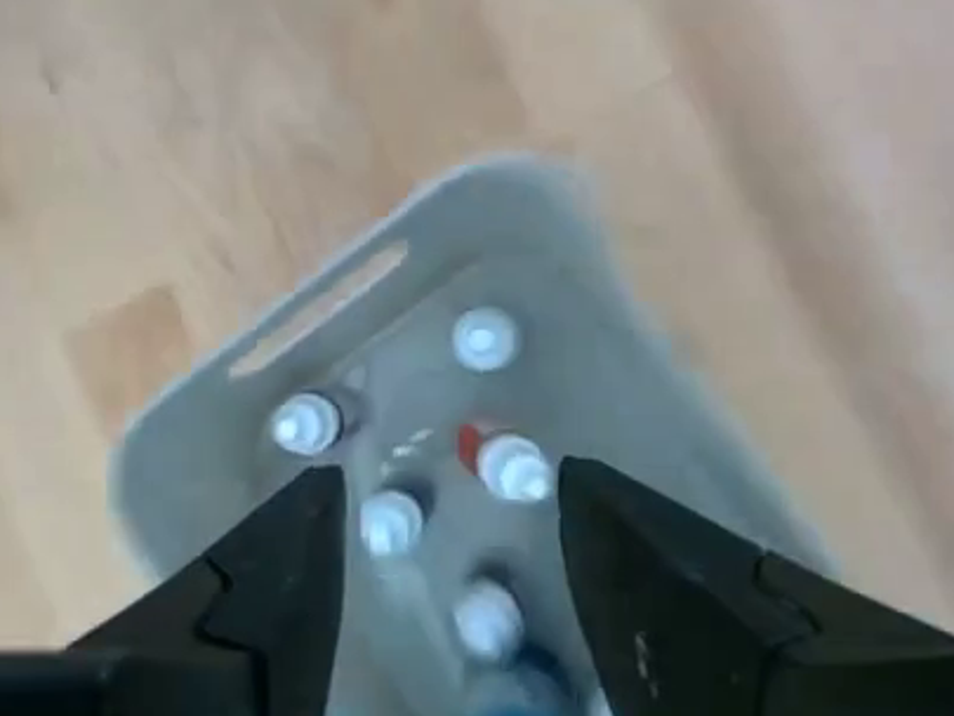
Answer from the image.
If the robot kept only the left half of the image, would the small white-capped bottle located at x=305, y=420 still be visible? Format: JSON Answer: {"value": "yes"}
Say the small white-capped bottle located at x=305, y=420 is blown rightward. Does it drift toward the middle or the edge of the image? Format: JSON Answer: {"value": "the middle"}
